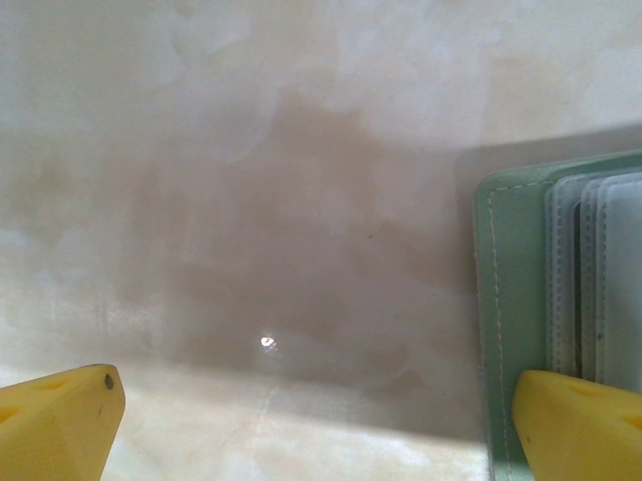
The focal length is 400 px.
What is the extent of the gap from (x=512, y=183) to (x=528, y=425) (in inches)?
2.17

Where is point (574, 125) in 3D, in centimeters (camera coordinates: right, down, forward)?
(5.7, -2.6, 8.5)

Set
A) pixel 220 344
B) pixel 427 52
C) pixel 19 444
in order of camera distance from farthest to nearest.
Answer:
pixel 220 344 → pixel 427 52 → pixel 19 444

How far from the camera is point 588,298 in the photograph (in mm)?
91

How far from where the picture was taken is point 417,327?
3.87 inches

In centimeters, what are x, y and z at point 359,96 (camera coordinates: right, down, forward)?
(1.0, -3.4, 9.1)

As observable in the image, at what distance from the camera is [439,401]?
0.101 metres

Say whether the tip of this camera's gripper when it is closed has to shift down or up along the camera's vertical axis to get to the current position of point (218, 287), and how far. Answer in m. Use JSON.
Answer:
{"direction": "up", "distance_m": 0.023}

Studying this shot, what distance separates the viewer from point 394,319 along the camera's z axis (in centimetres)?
9.9

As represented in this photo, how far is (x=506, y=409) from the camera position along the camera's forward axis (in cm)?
9.6

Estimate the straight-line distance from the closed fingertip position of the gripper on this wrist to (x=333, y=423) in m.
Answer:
0.020

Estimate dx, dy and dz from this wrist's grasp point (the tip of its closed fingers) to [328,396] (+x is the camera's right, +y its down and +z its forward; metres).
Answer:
(0.003, 0.007, 0.012)

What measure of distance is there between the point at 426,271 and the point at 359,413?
43 mm

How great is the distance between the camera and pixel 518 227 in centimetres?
9.0

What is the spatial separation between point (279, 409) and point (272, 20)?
9.9 centimetres

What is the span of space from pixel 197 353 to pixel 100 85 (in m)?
0.074

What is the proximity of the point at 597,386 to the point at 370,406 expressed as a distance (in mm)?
51

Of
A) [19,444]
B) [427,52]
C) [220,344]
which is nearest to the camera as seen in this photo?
[19,444]

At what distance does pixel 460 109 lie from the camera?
0.088 metres

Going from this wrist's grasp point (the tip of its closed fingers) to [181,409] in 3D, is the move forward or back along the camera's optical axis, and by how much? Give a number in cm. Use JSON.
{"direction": "forward", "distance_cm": 1.9}

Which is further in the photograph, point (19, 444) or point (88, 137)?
point (88, 137)

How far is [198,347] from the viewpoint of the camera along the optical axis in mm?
108

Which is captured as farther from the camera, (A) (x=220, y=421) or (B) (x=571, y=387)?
(A) (x=220, y=421)

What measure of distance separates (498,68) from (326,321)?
71 mm

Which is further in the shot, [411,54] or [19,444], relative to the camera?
[411,54]

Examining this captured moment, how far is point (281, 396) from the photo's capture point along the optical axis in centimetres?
10.7

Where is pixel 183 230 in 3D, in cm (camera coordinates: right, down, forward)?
(-3.4, -0.3, 10.3)
